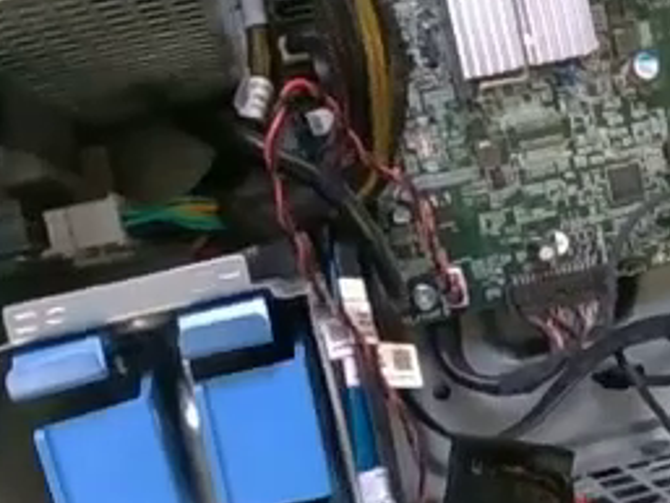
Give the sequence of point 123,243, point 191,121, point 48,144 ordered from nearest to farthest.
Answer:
1. point 123,243
2. point 48,144
3. point 191,121

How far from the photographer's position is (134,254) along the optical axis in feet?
0.82

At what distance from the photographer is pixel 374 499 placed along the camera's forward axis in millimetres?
243

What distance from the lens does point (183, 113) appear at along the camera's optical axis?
1.048ft

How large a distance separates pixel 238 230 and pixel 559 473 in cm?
11.9

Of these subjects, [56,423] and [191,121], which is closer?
[56,423]

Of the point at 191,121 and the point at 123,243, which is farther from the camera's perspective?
the point at 191,121

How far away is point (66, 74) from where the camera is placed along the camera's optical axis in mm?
247

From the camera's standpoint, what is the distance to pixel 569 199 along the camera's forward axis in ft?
1.08

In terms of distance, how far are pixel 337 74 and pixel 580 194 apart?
103 mm

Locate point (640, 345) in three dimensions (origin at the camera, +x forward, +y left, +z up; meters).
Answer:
(0.341, -0.103, -0.032)

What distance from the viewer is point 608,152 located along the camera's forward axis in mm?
330

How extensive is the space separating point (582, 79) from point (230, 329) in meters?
0.19

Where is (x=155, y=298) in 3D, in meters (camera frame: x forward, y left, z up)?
(0.189, 0.032, -0.009)

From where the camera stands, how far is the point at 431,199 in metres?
0.33

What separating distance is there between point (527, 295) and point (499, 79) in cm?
6.8

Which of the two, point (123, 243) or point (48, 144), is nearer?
point (123, 243)

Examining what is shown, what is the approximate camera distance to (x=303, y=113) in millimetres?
265

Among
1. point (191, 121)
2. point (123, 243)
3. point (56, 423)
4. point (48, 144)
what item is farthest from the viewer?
point (191, 121)

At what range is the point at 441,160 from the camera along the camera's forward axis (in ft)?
1.07

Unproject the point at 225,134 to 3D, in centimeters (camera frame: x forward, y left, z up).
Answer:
(32.1, 3.3, 3.5)

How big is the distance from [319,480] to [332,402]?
15 millimetres

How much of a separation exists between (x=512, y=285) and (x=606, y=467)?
7.1cm
